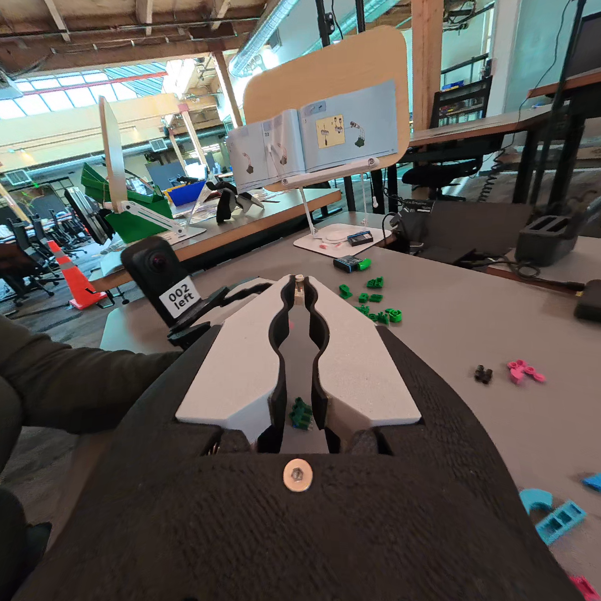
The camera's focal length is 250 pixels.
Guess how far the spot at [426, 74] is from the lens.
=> 2.20 m
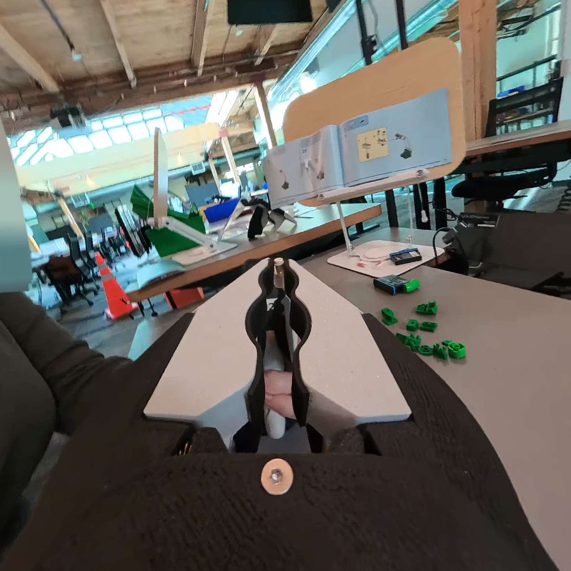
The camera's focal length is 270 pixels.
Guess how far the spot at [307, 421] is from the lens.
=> 0.08 m
